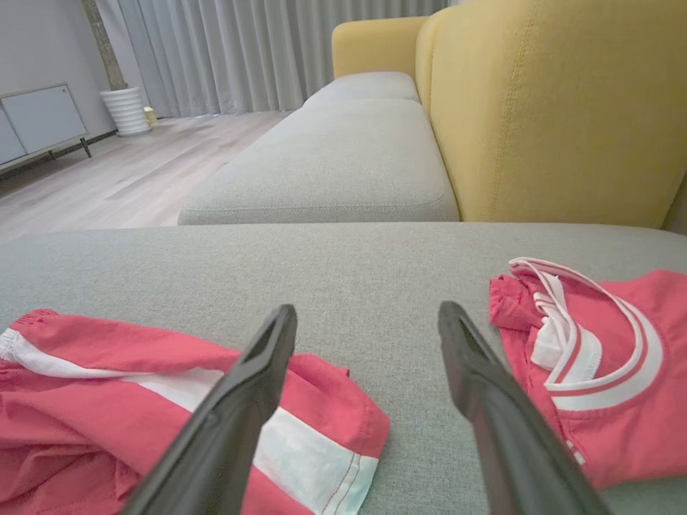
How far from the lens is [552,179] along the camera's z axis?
1.715 feet

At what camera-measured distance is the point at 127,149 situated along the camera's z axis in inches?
111.72

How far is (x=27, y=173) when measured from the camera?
2.484 metres

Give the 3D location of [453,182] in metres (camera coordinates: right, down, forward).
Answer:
(0.241, -0.165, 0.777)

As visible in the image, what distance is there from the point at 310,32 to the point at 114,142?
78.10 inches

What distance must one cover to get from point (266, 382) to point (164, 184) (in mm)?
2156

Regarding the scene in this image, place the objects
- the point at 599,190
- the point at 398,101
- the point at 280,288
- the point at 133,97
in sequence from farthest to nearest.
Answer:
the point at 133,97
the point at 398,101
the point at 599,190
the point at 280,288

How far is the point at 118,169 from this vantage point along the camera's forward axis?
2336 mm

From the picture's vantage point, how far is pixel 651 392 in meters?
0.193

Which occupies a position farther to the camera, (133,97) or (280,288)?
(133,97)

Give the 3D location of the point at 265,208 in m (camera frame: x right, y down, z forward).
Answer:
(-0.146, -0.090, 0.676)

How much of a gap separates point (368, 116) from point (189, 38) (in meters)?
3.323

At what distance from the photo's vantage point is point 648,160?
48.8 centimetres

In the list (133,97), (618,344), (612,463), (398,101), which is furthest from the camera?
(133,97)

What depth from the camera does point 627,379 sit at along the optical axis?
0.197 m

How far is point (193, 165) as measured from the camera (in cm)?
226.0

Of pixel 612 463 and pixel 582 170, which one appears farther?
pixel 582 170

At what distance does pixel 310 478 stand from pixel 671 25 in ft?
2.058

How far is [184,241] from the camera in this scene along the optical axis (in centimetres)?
48.7

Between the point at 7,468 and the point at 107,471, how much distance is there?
0.071 meters

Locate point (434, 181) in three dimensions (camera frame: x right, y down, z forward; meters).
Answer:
(0.180, -0.150, 0.707)

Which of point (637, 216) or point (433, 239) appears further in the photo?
point (637, 216)

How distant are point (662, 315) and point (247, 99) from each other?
13.406 ft
